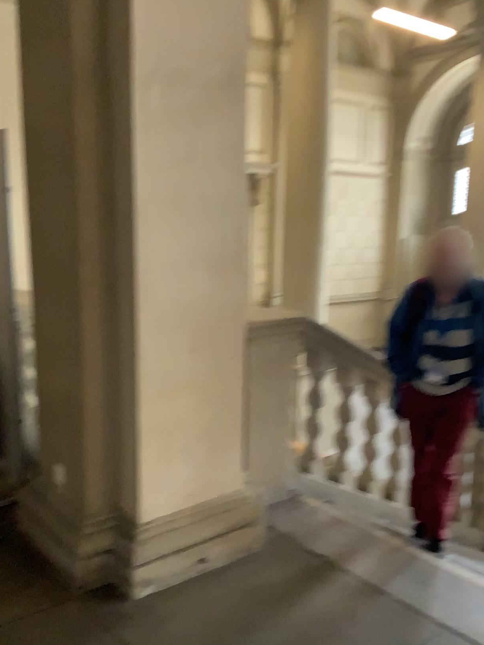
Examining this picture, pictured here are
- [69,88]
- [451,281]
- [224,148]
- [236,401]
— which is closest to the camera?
[69,88]

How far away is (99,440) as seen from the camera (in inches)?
103

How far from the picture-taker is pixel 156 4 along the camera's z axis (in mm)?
2343

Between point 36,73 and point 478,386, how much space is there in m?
2.46

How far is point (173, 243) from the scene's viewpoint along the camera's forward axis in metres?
2.50

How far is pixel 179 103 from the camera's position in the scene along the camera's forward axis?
2.45 m

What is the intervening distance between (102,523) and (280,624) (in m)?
0.84

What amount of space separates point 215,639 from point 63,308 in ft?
4.62

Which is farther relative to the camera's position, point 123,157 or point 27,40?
point 27,40

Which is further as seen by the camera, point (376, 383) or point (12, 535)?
point (376, 383)

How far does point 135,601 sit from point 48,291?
52.4 inches

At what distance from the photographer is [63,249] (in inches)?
99.9

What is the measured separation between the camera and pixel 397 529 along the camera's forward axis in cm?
314

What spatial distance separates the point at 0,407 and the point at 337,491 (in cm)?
205

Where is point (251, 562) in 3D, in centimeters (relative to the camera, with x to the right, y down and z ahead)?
(4, 107, 278)

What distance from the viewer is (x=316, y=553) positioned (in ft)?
9.40

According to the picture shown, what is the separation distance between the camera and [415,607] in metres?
2.46

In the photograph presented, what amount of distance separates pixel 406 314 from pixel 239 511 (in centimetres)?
128

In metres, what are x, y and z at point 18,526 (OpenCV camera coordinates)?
(-1.08, 0.99, 3.00)

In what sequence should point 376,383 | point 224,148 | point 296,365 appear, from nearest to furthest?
point 224,148 < point 296,365 < point 376,383

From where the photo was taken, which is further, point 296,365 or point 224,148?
point 296,365

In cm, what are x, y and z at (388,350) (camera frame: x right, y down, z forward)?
(77, 15, 333)

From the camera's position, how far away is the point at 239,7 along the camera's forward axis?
2.60 m
